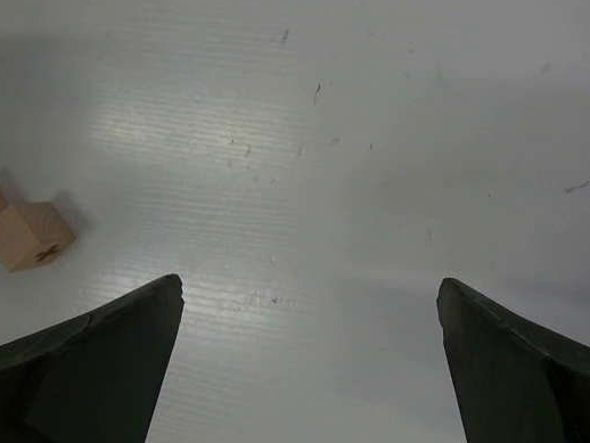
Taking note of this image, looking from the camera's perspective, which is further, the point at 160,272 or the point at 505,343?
the point at 160,272

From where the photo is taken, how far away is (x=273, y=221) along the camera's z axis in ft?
0.86

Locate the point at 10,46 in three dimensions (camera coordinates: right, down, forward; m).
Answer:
(-0.177, -0.110, 0.291)

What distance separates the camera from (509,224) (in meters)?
0.23

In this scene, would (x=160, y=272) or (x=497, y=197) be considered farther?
(x=160, y=272)

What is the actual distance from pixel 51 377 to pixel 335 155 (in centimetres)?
19.2

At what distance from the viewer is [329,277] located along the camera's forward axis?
0.26 metres

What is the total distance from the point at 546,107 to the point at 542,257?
7.9cm

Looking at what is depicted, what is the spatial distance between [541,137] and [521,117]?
0.048ft

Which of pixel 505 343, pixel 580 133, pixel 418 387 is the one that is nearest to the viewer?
pixel 505 343

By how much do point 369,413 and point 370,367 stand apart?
2.8 cm

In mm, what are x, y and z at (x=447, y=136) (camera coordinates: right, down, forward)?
(82, -46, 237)

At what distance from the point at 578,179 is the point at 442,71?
91mm

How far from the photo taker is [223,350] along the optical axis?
27.3cm

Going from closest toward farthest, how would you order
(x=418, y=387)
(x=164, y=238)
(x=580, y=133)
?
1. (x=580, y=133)
2. (x=418, y=387)
3. (x=164, y=238)

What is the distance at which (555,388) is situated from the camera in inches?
2.74

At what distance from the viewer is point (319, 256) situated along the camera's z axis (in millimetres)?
257

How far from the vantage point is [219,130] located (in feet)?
0.87

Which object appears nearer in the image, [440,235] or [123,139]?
[440,235]

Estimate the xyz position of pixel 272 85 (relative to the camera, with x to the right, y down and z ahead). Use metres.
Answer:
(-0.012, -0.077, 0.256)

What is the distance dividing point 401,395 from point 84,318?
0.20 meters

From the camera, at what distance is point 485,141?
0.763 feet

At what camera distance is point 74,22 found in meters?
0.28
